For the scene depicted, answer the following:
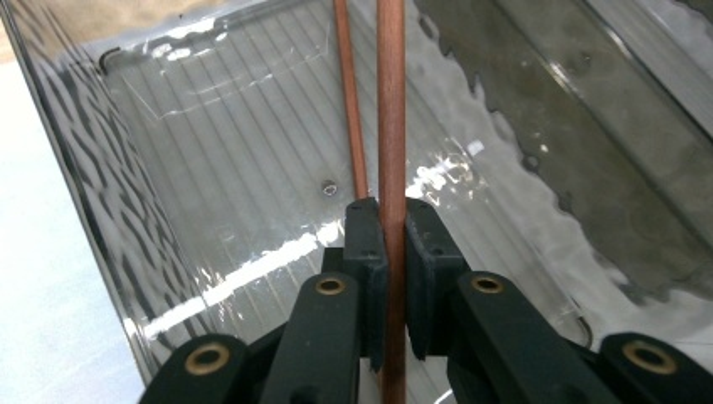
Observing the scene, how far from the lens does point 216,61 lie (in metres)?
0.204

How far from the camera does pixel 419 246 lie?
80mm

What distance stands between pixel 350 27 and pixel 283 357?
211 mm

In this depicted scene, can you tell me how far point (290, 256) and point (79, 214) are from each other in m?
0.089

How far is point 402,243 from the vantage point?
9.1 cm

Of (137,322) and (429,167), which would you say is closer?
(137,322)

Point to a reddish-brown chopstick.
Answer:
(390,101)

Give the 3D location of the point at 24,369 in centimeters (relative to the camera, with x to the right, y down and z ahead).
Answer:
(-13.1, 6.6, 14.4)

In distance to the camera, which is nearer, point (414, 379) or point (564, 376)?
point (564, 376)

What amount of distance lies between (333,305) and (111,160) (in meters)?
0.117

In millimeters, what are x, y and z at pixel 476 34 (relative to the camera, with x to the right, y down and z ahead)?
(51, -71, 153)

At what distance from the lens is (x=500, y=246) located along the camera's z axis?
0.597 ft

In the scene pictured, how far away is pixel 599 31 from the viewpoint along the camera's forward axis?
0.457 feet

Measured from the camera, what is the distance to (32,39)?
0.122 m

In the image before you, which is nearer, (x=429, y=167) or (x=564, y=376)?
(x=564, y=376)

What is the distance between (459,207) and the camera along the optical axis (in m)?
0.187

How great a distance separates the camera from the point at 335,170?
188mm

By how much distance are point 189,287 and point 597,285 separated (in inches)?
7.61
